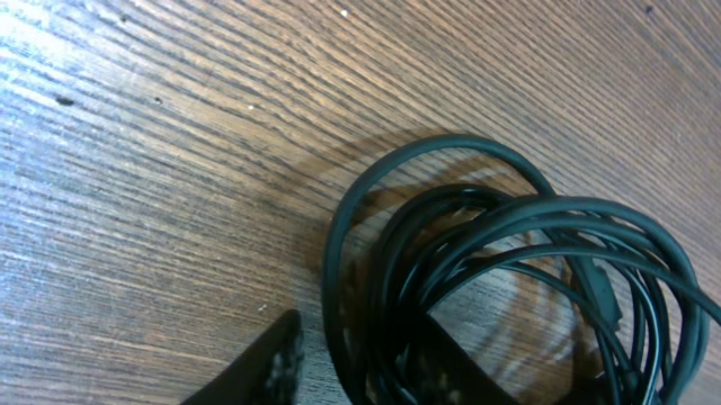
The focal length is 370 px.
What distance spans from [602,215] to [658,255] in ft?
0.077

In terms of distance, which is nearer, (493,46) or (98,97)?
(98,97)

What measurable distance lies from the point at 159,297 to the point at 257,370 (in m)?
0.041

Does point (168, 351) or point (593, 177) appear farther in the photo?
point (593, 177)

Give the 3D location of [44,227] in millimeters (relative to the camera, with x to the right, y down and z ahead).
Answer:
(-68, 5, 78)

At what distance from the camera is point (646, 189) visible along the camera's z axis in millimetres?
142

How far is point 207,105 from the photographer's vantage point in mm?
84

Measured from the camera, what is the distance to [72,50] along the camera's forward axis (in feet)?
0.242

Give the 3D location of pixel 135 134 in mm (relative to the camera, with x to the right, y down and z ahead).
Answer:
(-50, -15, 80)

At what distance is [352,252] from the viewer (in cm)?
10.3

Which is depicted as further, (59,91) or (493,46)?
(493,46)

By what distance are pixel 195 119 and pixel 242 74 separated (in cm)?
1.5

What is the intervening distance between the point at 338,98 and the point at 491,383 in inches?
2.83

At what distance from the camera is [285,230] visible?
96mm

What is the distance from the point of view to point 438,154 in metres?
0.107

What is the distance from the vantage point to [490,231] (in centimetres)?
10.0

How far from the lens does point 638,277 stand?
128mm
